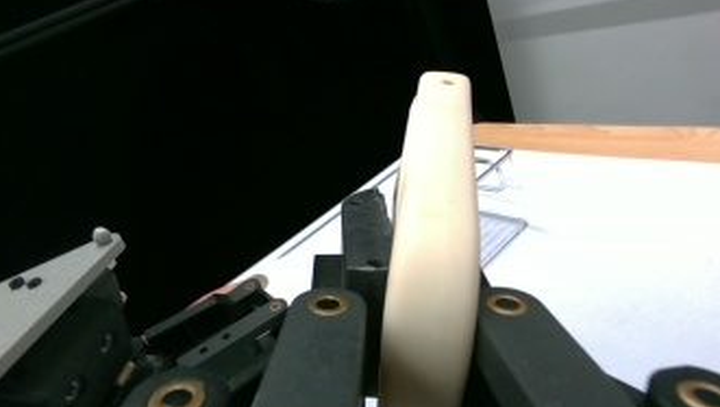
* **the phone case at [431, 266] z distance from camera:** 7.3 cm
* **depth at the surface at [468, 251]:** 7.5 cm
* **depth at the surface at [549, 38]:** 155.4 cm
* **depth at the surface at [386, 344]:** 7.4 cm
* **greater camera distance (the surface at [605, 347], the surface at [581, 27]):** the surface at [581, 27]
